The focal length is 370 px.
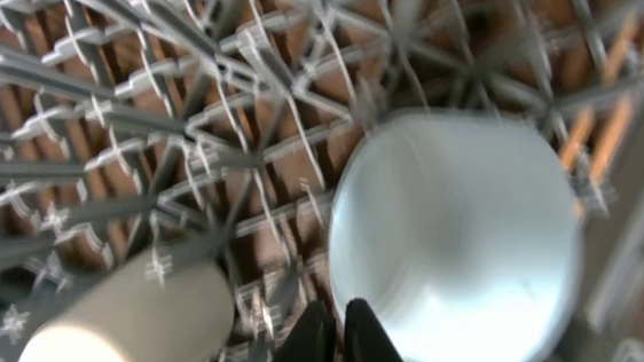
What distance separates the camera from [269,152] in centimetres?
24.0

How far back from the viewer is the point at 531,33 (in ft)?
0.719

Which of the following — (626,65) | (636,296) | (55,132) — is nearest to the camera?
(636,296)

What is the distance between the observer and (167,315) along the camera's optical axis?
182mm

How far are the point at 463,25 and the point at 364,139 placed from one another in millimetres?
89

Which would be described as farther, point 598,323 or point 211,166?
point 211,166

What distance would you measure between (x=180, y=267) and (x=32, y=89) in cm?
16.9

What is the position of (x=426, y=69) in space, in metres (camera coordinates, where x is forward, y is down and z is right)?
(0.229, -0.069, 0.065)

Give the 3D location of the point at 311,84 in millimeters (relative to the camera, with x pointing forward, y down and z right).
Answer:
(239, -61, -7)

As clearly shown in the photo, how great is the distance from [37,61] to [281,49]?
0.165 metres

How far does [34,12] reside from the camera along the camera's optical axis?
0.258 meters

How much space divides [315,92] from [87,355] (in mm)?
181

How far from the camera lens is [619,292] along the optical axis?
17.8 centimetres

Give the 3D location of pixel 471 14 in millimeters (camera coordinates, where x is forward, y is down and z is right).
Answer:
(225, -102, 91)

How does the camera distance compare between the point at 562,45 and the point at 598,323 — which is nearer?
the point at 598,323

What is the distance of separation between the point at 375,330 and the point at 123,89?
0.794 feet

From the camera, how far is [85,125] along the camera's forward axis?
0.849 ft

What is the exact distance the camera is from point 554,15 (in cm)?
22.4

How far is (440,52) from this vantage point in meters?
0.228

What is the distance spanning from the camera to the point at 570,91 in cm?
22.3

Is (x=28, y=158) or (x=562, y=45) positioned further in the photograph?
(x=28, y=158)

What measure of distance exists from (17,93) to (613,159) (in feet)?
1.283

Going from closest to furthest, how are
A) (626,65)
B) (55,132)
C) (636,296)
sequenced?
(636,296), (626,65), (55,132)
